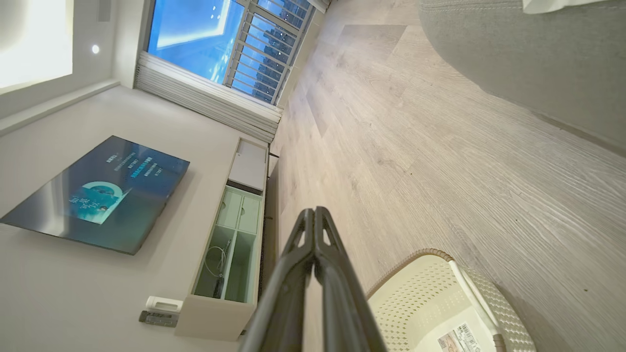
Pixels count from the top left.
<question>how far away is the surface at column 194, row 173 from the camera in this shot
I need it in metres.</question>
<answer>2.543 metres.</answer>
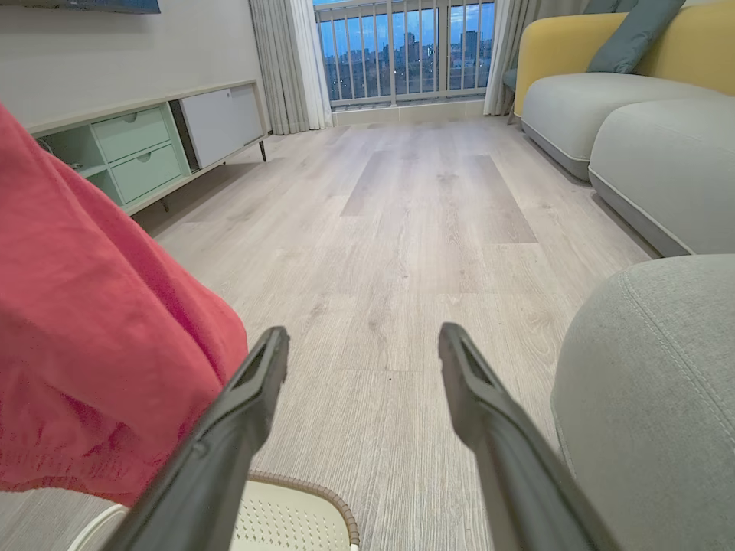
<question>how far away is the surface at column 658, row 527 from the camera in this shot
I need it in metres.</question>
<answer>0.293 metres.</answer>
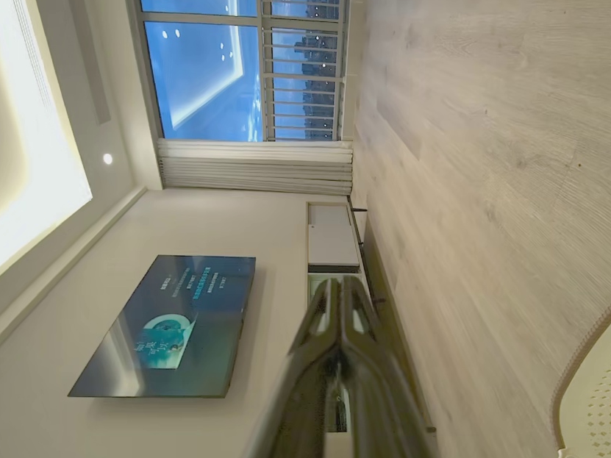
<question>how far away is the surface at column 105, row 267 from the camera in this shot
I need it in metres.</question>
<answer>2.909 metres.</answer>
